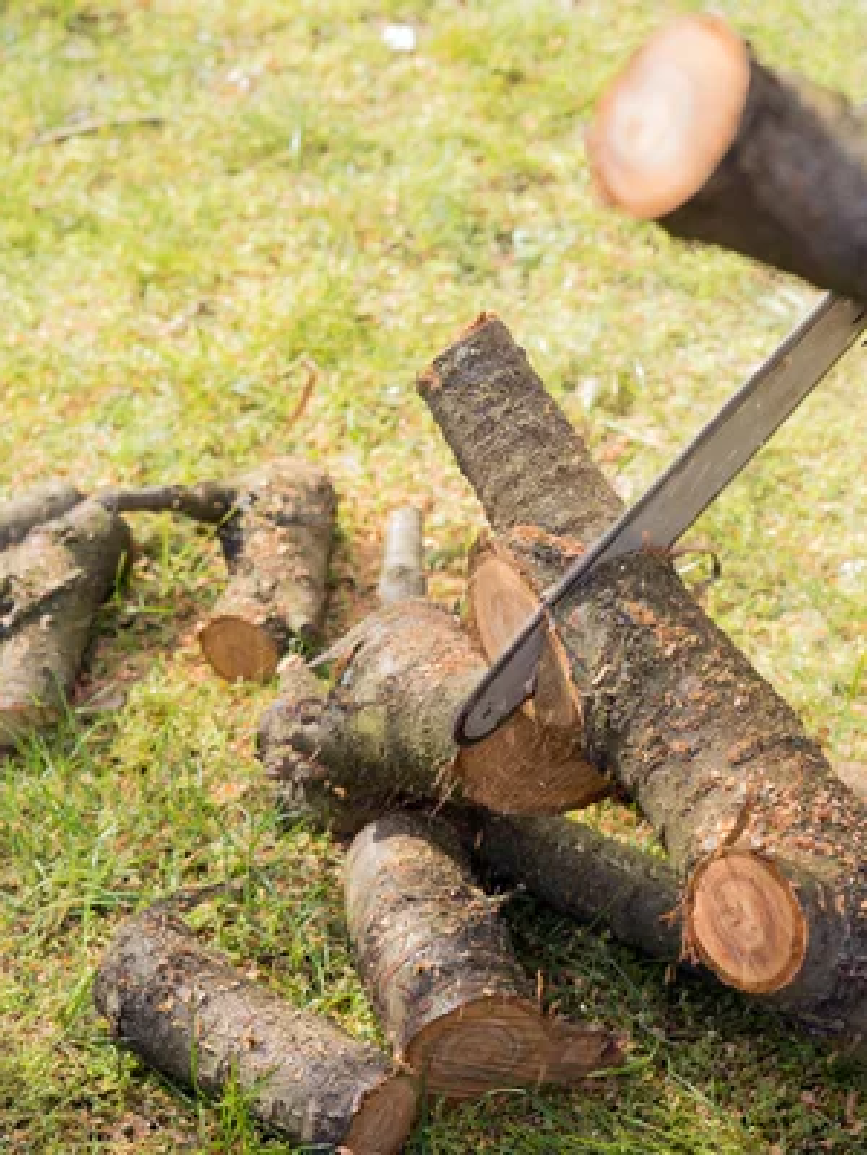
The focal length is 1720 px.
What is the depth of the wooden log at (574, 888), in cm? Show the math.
Edge pixels: (477, 823), (679, 923)
Physical span: about 41.9 cm
Apparent span = sqrt((679 - 477)^2 + (923 - 823)^2) = 225 px
Distance from the camera = focal length * physical span / apparent span = 1720 * 41.9 / 225 = 320.3 cm
